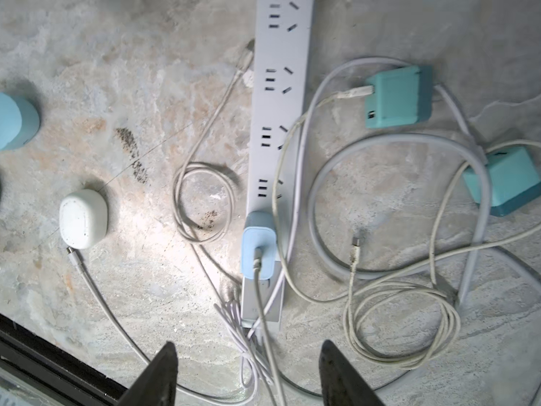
[request] For the white case at (x=83, y=218), what's the left/right correction for the gripper, in centimetres? Positive means right.
[reply] -16.7
[request] What distance separates the white case at (x=83, y=218) from the camera, in centimetres?
[reply] 25.1
